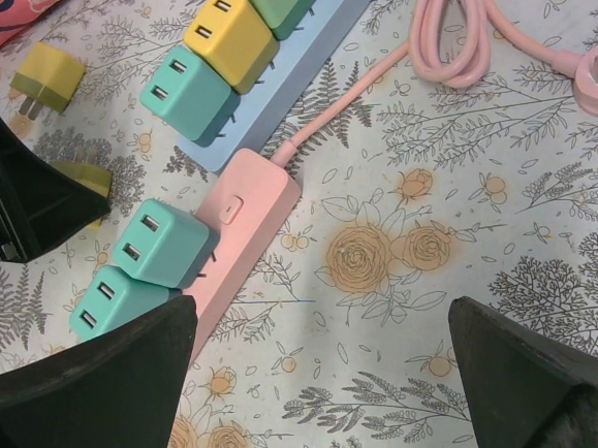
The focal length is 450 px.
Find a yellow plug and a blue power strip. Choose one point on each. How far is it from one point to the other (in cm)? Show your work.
Yellow plug: pixel (51, 71), depth ≈ 35.4 cm
Blue power strip: pixel (327, 23), depth ≈ 28.2 cm
Gap in the image plane ≈ 22.1 cm
Depth gap = 35.4 - 28.2 = 7.2 cm
Total distance = √(gap in the image plane² + depth gap²) = √(22.1² + 7.2²) = 23.2 cm
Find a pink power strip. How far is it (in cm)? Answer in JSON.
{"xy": [245, 209], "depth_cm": 27.0}
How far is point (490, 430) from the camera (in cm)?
11.4
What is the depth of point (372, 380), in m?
0.26
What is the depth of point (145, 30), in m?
0.36
